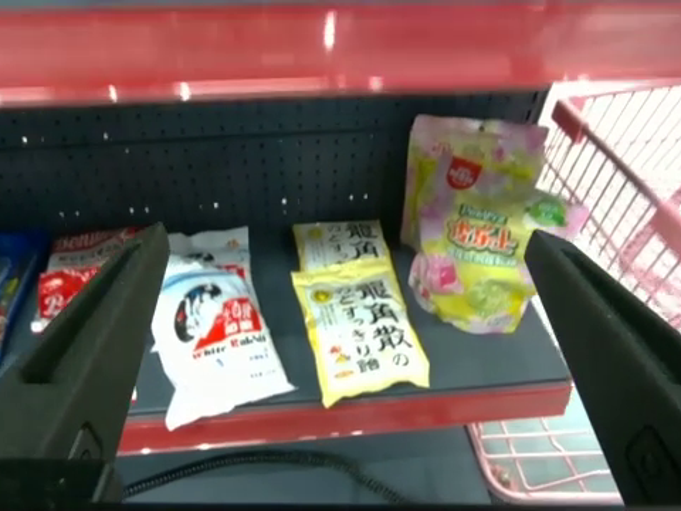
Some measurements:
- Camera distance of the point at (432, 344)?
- approx. 21.0 inches
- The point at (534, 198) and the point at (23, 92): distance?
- approx. 16.9 inches
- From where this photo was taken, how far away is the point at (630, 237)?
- approx. 18.6 inches
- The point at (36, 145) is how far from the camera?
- approx. 19.9 inches
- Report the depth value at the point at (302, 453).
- approx. 30.2 inches
